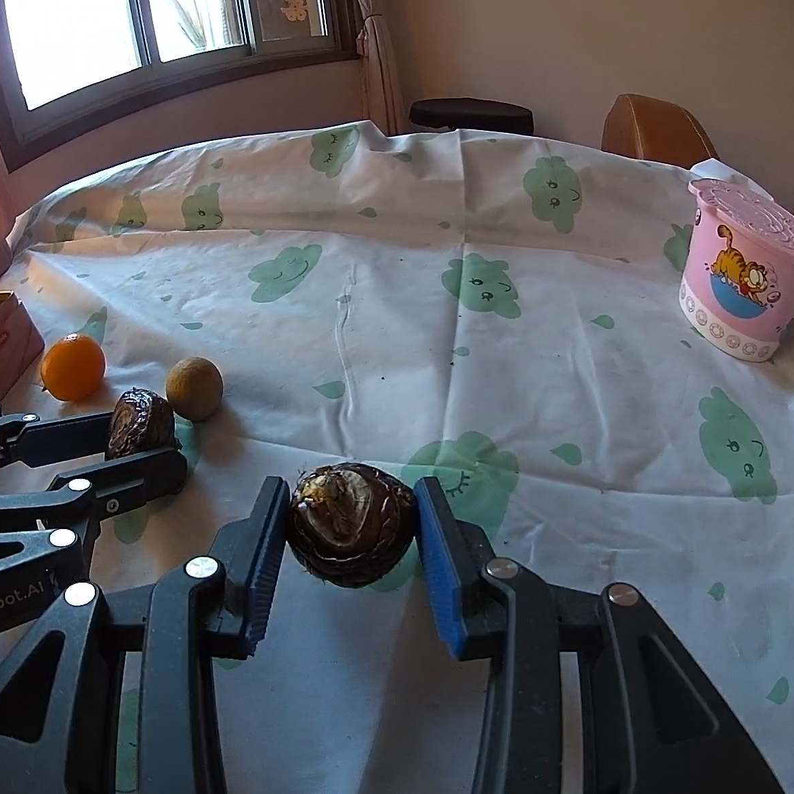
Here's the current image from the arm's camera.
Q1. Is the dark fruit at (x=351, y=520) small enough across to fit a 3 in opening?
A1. Yes.

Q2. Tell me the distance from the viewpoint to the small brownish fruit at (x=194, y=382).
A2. 168 mm.

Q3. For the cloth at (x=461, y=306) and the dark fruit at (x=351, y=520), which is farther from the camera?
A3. The cloth.

